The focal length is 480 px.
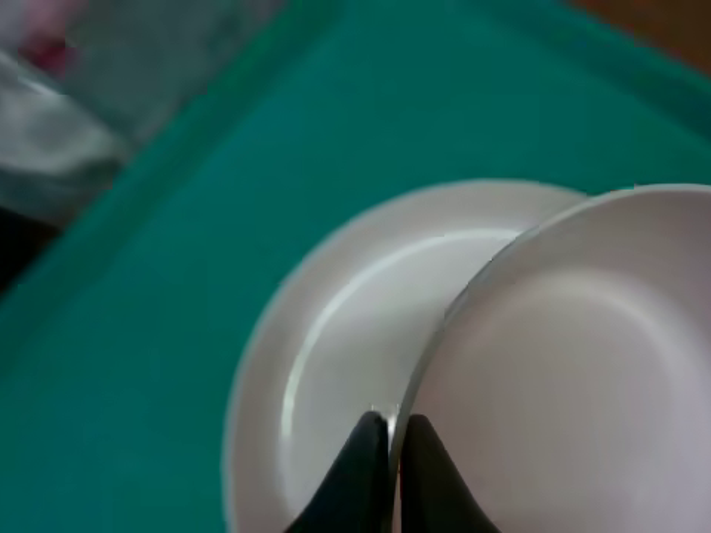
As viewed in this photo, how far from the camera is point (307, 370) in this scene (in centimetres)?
19.2

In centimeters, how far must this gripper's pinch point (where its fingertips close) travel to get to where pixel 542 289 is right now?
5.6

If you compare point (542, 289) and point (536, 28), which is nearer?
point (542, 289)

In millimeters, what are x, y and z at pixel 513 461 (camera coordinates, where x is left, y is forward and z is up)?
(-40, 118, -49)

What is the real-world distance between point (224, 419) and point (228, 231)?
0.263 feet

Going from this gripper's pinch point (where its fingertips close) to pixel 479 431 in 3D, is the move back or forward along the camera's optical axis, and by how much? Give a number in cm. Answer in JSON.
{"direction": "forward", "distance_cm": 2.4}

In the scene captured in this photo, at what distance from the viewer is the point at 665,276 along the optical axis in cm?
11.3

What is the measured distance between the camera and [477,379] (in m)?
0.120

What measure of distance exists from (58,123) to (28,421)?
12.4 centimetres

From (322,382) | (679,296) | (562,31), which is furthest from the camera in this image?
(562,31)

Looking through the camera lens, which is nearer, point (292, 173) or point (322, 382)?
point (322, 382)

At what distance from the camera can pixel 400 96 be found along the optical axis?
8.87 inches

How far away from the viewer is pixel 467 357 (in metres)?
0.121

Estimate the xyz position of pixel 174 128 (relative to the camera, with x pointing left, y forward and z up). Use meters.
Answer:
(0.080, 0.221, 0.062)

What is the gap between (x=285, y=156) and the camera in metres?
0.226

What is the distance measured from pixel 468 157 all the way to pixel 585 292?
0.108 m

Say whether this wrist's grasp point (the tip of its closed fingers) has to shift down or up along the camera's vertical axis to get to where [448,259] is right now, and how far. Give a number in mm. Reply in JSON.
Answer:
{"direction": "up", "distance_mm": 37}

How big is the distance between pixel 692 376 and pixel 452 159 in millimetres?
129

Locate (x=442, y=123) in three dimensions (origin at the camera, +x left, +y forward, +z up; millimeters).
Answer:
(-40, 218, 66)

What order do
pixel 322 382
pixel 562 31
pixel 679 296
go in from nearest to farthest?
pixel 679 296
pixel 322 382
pixel 562 31

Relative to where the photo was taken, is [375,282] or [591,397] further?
[375,282]

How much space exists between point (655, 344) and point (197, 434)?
167mm

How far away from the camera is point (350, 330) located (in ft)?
0.635

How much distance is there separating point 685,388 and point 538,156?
119 millimetres

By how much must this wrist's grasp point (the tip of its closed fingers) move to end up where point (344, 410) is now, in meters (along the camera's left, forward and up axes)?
(0.011, 0.092, -0.021)

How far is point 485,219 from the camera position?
0.193 m

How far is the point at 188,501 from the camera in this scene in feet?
0.621
